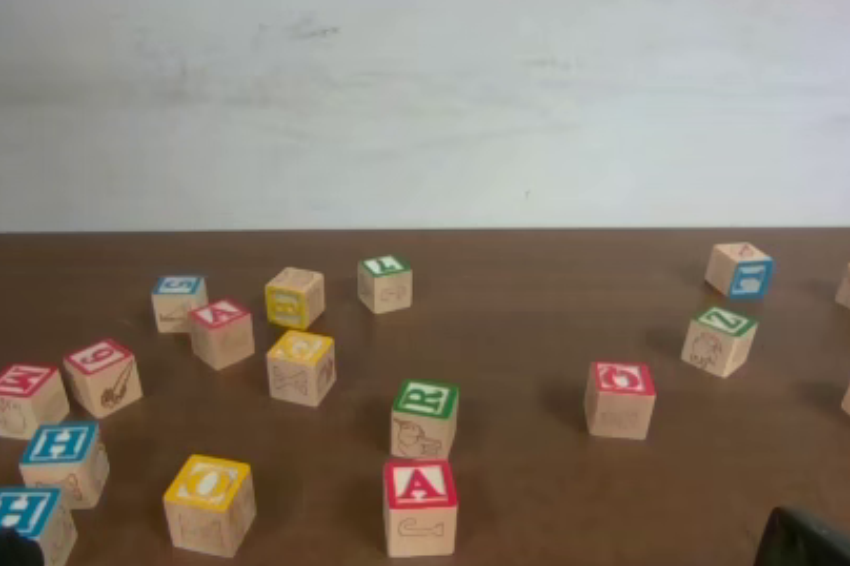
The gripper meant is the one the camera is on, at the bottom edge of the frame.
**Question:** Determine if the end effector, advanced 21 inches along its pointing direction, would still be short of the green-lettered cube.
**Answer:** no

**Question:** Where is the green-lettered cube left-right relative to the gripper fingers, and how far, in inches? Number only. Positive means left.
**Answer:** -0.9

